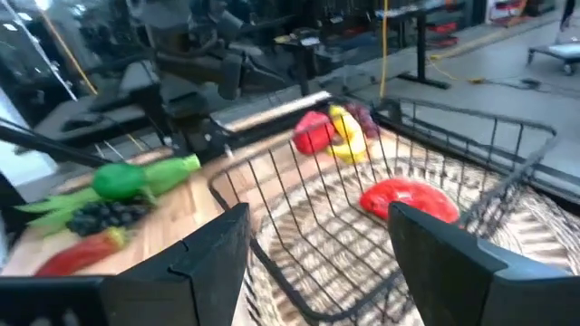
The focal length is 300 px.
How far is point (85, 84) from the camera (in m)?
3.002
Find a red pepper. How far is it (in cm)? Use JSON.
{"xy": [105, 243], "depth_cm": 43.6}
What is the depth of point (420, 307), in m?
0.085
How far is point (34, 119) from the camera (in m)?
2.973
